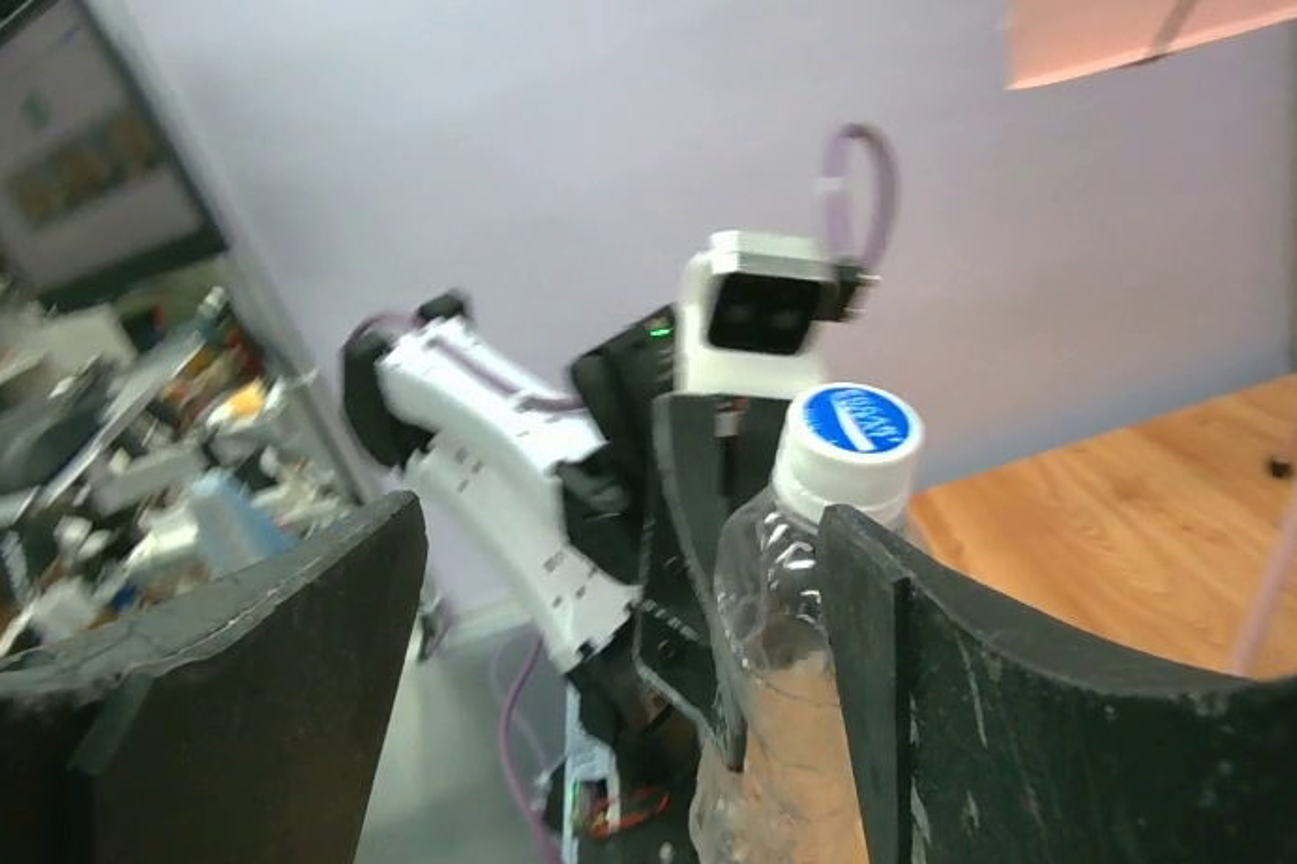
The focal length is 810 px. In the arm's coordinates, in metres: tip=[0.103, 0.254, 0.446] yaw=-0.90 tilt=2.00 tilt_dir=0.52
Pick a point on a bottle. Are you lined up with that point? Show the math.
Bottle: at (776, 818)
Spot straight below the gripper: below the picture
Error right in the picture: about 0.004 m
Error up in the picture: about 0.023 m
Picture right, in the arm's axes = (cos(yaw), sin(yaw)) = (cos(-0.90), sin(-0.90)) = (0.622, -0.783)
Picture up, in the arm's axes = (-sin(yaw), cos(yaw)) = (0.783, 0.622)
Move = error right * picture right + error up * picture up = 0.004 * (0.622, -0.783) + 0.023 * (0.783, 0.622) = (0.020, 0.011) m
New position = tip + move = (0.103, 0.254) + (0.020, 0.011) = (0.123, 0.265) m
Length of the move = sqrt(0.020^2 + 0.011^2) = 0.023 m
Lined up (within 0.02 m)? 0.023 >= 0.02, so no
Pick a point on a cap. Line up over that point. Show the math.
Cap: at (853, 430)
Spot straight below the gripper: below the picture
Error right in the picture: about 0.049 m
Error up in the picture: about 0.033 m
Picture right, in the arm's axes = (cos(yaw), sin(yaw)) = (cos(-0.90), sin(-0.90)) = (0.622, -0.783)
Picture up, in the arm's axes = (-sin(yaw), cos(yaw)) = (0.783, 0.622)
Move = error right * picture right + error up * picture up = 0.049 * (0.622, -0.783) + 0.033 * (0.783, 0.622) = (0.056, -0.018) m
New position = tip + move = (0.103, 0.254) + (0.056, -0.018) = (0.159, 0.236) m
Length of the move = sqrt(0.056^2 + (-0.018)^2) = 0.059 m
Lined up before moving (within 0.02 m)? 0.059 >= 0.02, so no
